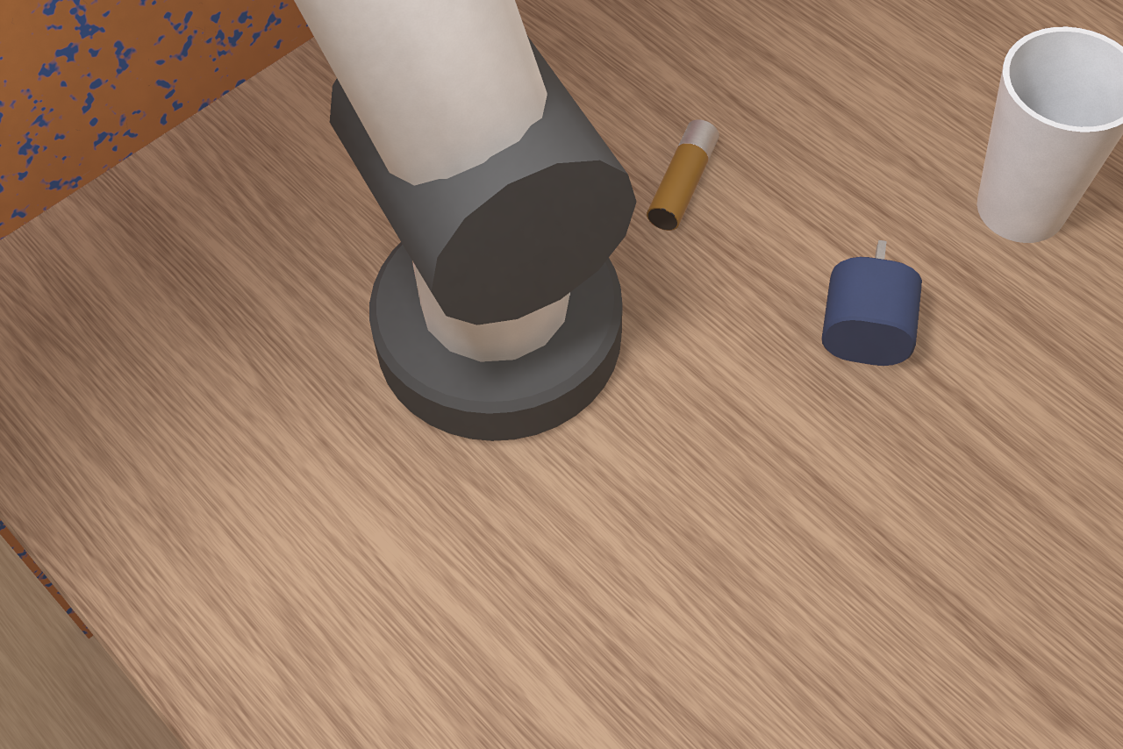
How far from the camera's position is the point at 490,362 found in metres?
0.68

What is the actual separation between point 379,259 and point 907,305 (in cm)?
27.3

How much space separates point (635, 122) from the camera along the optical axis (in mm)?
805

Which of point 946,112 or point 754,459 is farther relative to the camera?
point 946,112

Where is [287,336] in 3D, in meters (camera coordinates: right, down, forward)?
(-0.140, -0.020, 0.736)

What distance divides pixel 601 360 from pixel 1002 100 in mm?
230

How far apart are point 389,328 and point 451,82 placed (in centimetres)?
20.7

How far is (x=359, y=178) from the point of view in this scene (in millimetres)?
789

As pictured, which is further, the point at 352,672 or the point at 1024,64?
the point at 1024,64

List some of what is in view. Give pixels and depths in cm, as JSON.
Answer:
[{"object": "plug", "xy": [872, 310], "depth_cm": 68.9}]

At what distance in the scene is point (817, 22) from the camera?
841mm

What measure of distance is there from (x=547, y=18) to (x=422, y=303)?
0.25 metres

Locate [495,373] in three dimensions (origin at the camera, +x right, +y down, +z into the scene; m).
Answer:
(-0.031, -0.001, 0.681)

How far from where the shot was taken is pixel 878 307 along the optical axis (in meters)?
0.69

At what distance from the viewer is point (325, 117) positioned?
2.663 feet

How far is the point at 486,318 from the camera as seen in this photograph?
0.61m

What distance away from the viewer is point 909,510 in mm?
678

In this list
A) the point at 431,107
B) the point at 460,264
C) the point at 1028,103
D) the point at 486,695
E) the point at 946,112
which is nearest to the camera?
the point at 431,107
